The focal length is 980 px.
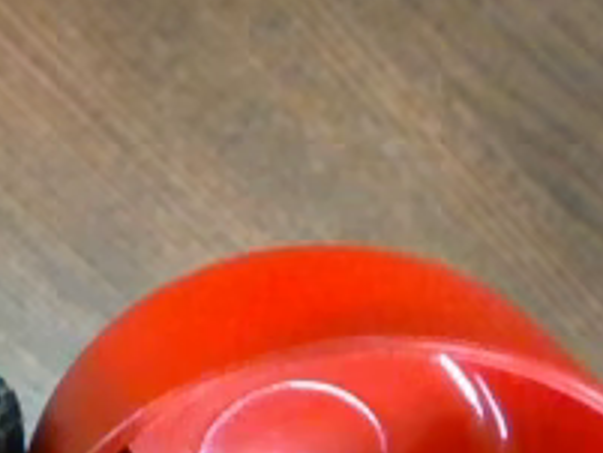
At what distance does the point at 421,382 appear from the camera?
4.26 inches

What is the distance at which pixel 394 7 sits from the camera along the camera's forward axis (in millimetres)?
222

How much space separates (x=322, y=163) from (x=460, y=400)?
0.122 metres

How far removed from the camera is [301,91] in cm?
22.0

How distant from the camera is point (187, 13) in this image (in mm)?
204

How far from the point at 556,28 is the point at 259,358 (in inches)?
6.96

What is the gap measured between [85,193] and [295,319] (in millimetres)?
129

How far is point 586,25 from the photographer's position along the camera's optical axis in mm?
242

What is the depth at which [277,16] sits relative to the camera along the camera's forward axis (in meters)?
0.212

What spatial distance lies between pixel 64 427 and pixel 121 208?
0.134 m

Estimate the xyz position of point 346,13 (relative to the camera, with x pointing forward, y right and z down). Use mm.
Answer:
(218, 9, -47)

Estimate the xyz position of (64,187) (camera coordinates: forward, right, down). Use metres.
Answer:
(0.205, -0.050, -0.008)

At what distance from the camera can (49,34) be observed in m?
0.193

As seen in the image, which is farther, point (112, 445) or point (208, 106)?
point (208, 106)

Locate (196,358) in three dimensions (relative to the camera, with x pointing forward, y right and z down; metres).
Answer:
(0.084, -0.009, 0.011)

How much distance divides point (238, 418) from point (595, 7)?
0.170 metres

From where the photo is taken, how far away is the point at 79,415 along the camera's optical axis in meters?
0.082

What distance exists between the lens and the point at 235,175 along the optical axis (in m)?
0.220
